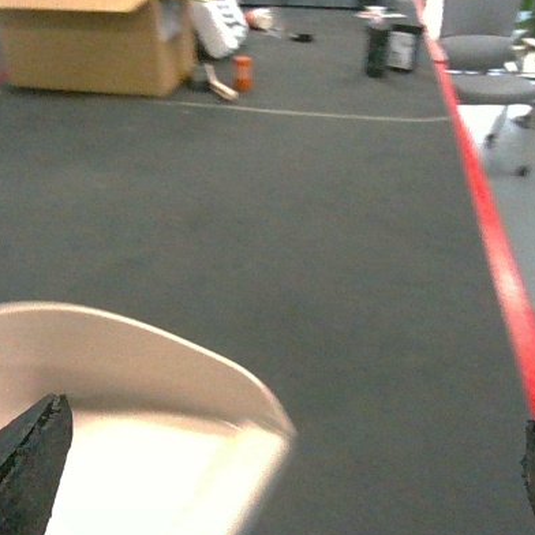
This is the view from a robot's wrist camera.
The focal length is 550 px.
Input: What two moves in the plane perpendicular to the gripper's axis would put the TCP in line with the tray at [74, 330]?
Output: 0.094 m left, then 0.084 m down
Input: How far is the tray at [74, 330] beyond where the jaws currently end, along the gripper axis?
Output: 0.140 m
